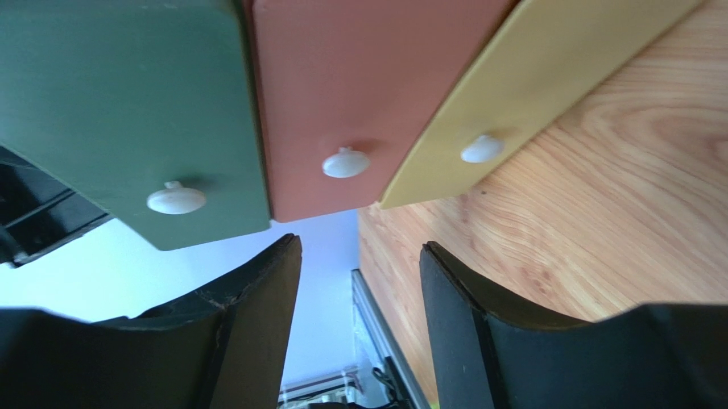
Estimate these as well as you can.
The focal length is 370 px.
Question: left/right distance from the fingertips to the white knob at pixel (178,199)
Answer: Something like 7.3 centimeters left.

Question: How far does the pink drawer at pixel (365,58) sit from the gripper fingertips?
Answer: Distance is 7.1 centimeters.

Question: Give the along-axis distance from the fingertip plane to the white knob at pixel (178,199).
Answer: The white knob at pixel (178,199) is 1.4 centimeters ahead.

